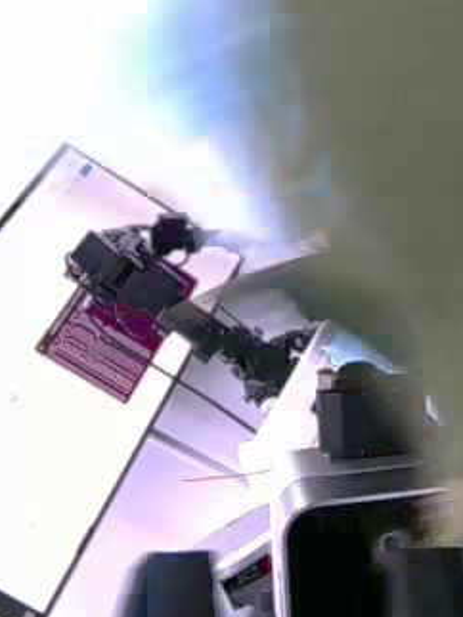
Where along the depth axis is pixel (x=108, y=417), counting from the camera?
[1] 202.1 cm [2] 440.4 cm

1

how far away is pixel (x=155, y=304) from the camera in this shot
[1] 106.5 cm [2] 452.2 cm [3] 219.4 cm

1

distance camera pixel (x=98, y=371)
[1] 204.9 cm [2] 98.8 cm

1

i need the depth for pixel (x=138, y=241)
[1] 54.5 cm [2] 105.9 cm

2

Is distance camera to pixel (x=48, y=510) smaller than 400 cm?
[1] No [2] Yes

2

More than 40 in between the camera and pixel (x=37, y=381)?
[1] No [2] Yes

2

